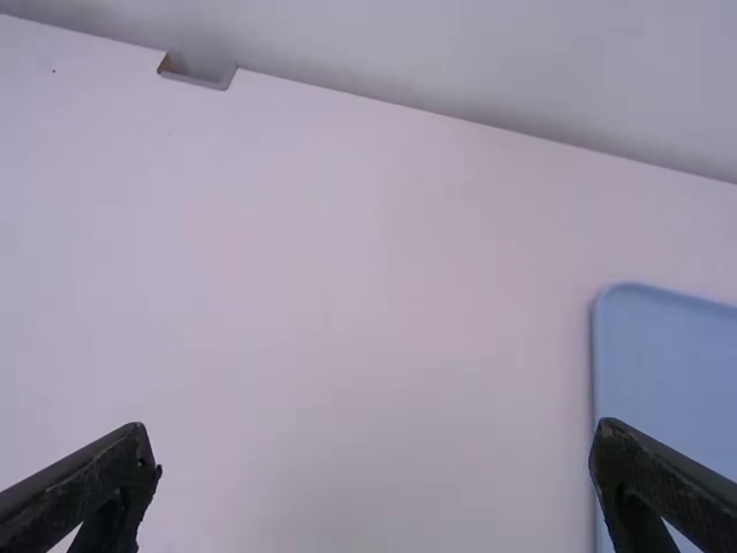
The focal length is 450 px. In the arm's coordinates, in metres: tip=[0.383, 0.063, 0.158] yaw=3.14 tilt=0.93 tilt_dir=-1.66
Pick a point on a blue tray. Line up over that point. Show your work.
Blue tray: pixel (663, 345)
Spot straight below the gripper: (335, 489)
Error right in the image ≈ 0.240 m
Error up in the image ≈ 0.096 m
Image right, in the arm's axes = (cos(yaw), sin(yaw)) = (cos(3.14), sin(3.14)) = (-1.000, 0.002)
Image up, in the arm's axes = (-sin(yaw), cos(yaw)) = (-0.002, -1.000)
Move = error right · image right + error up · image up = 0.240 · (-1.000, 0.002) + 0.096 · (-0.002, -1.000) = (-0.240, -0.096) m
Goal = tip + move = (0.383, 0.063) + (-0.240, -0.096) = (0.143, -0.033) m
Distance to move = √((-0.240)² + (-0.096)²) = 0.258 m
Lined up before moving (within 0.02 m)? 0.258 ≥ 0.02, so no
